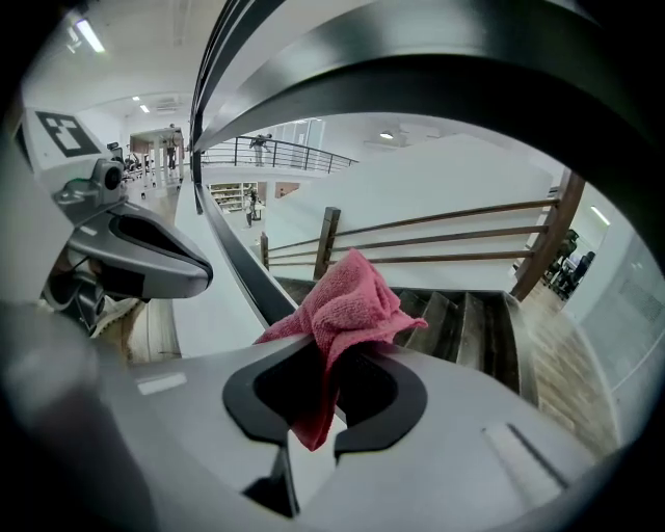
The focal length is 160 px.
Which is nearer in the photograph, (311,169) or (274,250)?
(274,250)

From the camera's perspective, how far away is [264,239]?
327.0 cm

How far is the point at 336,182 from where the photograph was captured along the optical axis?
5.461 feet

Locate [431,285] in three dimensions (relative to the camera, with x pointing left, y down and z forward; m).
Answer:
(-0.827, 0.212, 1.165)

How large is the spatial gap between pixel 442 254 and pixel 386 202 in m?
0.655

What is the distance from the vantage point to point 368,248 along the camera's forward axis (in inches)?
61.33

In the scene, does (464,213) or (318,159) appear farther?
(318,159)

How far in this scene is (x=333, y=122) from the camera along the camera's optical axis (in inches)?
174.29

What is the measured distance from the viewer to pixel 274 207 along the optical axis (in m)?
2.762

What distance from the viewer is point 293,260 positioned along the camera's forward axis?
8.597 feet

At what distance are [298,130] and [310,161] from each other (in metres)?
1.755

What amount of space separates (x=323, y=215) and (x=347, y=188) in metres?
0.482

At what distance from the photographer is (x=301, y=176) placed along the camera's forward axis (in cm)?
462.3

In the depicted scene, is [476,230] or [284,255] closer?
[476,230]

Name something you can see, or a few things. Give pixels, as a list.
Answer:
- cloth (343, 301)
- dark rail (468, 74)

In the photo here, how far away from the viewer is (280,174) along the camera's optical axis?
13.471ft

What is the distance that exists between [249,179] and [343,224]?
350.0 centimetres

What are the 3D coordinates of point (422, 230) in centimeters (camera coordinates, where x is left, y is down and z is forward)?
(-72.8, -24.0, 115.1)
